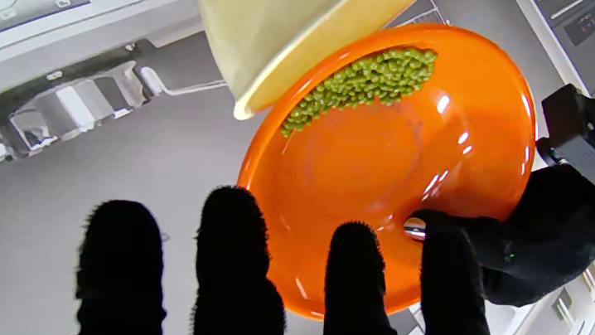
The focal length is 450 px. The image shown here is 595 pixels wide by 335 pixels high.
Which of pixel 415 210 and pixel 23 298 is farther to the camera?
pixel 23 298

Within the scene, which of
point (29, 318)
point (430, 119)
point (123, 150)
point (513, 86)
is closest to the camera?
point (513, 86)

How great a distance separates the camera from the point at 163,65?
1.484 feet

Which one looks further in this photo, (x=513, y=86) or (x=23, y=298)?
(x=23, y=298)

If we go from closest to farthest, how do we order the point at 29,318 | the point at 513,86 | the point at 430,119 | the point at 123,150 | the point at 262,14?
the point at 262,14 < the point at 513,86 < the point at 430,119 < the point at 29,318 < the point at 123,150

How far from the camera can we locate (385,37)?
20.5 cm

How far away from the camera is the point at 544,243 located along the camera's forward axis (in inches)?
9.77

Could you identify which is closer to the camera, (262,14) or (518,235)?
(262,14)

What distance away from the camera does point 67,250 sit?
1.272 feet

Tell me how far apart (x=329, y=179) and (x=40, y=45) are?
0.999 feet

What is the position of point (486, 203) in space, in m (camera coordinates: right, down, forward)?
(0.120, 0.023, 0.276)

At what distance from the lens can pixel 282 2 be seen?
0.14 meters

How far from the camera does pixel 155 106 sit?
1.446 feet

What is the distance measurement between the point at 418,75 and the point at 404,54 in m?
0.03

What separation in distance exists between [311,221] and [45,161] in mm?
257

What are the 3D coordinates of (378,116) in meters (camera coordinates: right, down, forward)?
(0.048, -0.029, 0.263)

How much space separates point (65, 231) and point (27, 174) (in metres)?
0.06

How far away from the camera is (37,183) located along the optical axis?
0.39 m

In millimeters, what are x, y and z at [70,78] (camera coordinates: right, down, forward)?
(-198, -77, 419)

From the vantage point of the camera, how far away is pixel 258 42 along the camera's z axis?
14.2 cm

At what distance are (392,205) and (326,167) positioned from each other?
0.186ft

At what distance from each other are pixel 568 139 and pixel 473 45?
2.54 inches

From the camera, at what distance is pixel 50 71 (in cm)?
41.4
